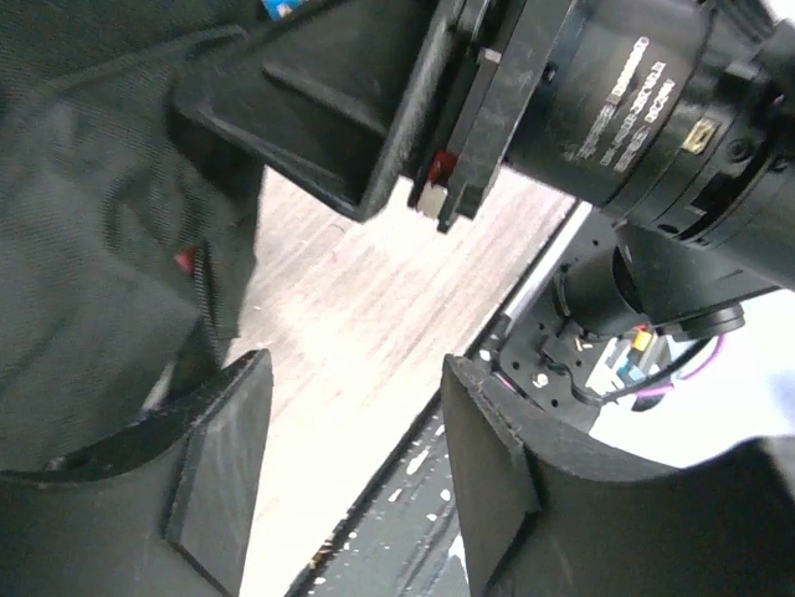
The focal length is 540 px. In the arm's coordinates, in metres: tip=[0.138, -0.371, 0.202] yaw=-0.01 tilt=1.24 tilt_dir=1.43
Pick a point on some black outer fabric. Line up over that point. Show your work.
Black outer fabric: at (25, 199)
Going straight down, the gripper lands at: (242, 432)
Offset right in the image ≈ -0.089 m
Offset up in the image ≈ 0.040 m
Image right, in the arm's axes = (cos(yaw), sin(yaw)) = (cos(-0.01), sin(-0.01)) = (1.000, -0.010)
Image up, in the arm's axes = (-sin(yaw), cos(yaw)) = (0.010, 1.000)
Move = offset right · image right + offset up · image up = -0.089 · (1.000, -0.010) + 0.040 · (0.010, 1.000) = (-0.089, 0.041) m
Target = tip + move = (0.138, -0.371) + (-0.089, 0.041) = (0.049, -0.330) m
Length of the move = √((-0.089)² + 0.041²) = 0.098 m
Already lined up (within 0.02 m)? 0.098 ≥ 0.02, so no
